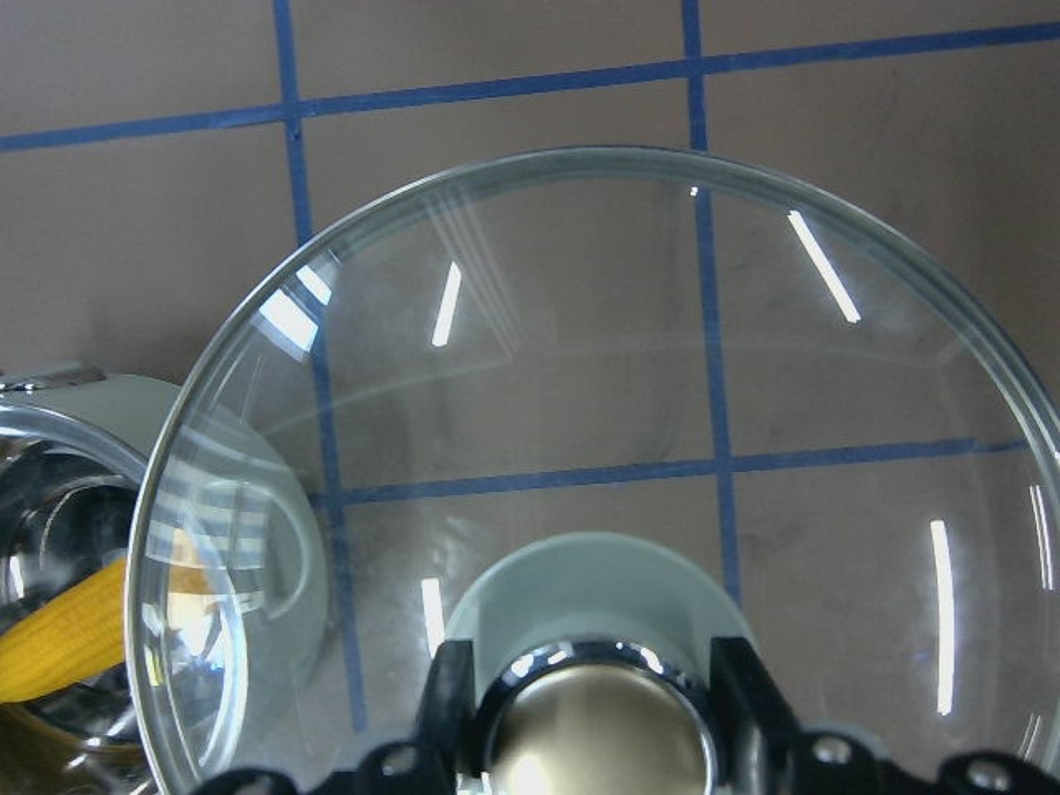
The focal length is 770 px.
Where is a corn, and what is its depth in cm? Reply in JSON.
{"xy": [68, 641], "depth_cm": 40.0}
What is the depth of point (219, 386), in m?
0.21
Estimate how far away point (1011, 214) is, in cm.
45.0
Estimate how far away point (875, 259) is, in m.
0.19
